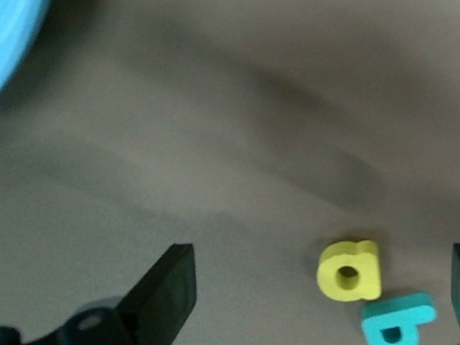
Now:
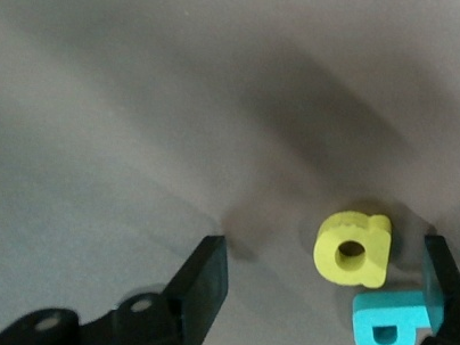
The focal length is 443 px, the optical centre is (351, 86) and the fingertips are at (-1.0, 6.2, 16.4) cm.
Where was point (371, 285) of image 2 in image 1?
[371, 297]
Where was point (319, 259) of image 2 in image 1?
[322, 282]
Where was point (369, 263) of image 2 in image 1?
[364, 281]
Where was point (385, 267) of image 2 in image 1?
[378, 282]
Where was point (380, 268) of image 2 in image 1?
[374, 284]
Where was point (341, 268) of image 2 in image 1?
[342, 288]
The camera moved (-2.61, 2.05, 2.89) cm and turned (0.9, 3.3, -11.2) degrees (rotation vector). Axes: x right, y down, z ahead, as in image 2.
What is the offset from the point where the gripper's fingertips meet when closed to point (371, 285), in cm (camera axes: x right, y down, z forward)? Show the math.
Same point in image 1: (371, 297)
Lens distortion: small
With the camera's turn undone = (371, 297) rotated by (-0.9, -3.3, 11.2) degrees = (303, 303)
Disparity in x = 303 - 371 = -68 px
Pixels from centre = 303 - 351 = -48 px
Depth = (focal length × move right - pixels from centre × move ahead) / disparity = (443 × (-2.61) - (-48) × 2.89) / (-68) = (-1156.23 - (-138.72)) / (-68) = -1017.51 / (-68) = 15.0 cm
Right of the camera = (x - centre x) × depth / focal length = (371 - 351) × 15.0 / 443 = 0.7 cm
Down from the camera = (y - centre y) × depth / focal length = (285 - 86) × 15.0 / 443 = 6.7 cm
From the fingertips = (right, down, depth) - fingertips = (0.7, 6.7, 15.0) - (-1.0, 6.2, 16.4) = (1.7, 0.5, -1.4) cm
Between the fingers? yes
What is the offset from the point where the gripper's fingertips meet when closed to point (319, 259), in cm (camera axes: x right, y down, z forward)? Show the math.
Same point in image 1: (322, 282)
Lens distortion: small
With the camera's turn undone = (322, 282) rotated by (-0.9, -3.3, 11.2) degrees = (257, 280)
Disparity in x = 257 - 319 = -62 px
Pixels from centre = 257 - 351 = -94 px
Depth = (focal length × move right - pixels from centre × move ahead) / disparity = (443 × (-2.61) - (-94) × 2.89) / (-62) = (-1156.23 - (-271.66)) / (-62) = -884.57 / (-62) = 14.3 cm
Right of the camera = (x - centre x) × depth / focal length = (319 - 351) × 14.3 / 443 = -1.0 cm
Down from the camera = (y - centre y) × depth / focal length = (259 - 86) × 14.3 / 443 = 5.6 cm
From the fingertips = (right, down, depth) - fingertips = (-1.0, 5.6, 14.3) - (-1.0, 6.2, 16.4) = (0.0, -0.6, -2.1) cm
Between the fingers? yes
